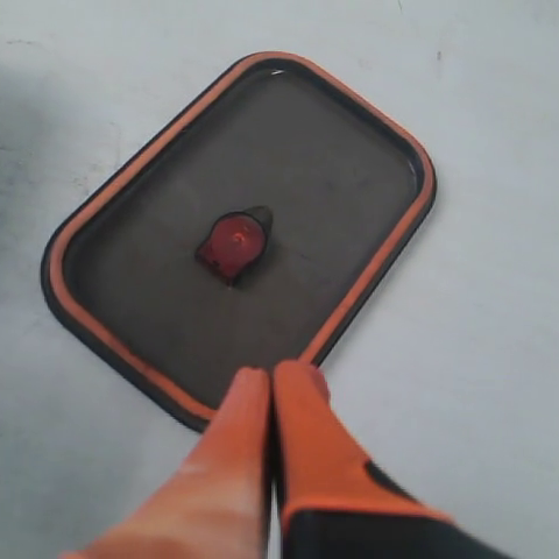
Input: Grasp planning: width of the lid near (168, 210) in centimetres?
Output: 15.8cm
